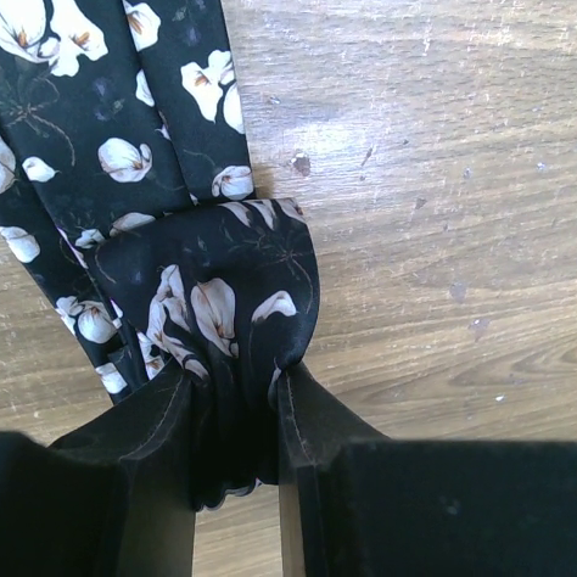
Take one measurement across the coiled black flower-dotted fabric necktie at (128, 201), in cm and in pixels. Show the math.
Real size: about 6.8 cm
Endpoints: (27, 269), (242, 125)
Apparent size = sqrt((242 - 27)^2 + (269 - 125)^2) = 259 px
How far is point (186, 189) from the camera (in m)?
0.125
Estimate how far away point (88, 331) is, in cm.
13.9
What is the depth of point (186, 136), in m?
0.118
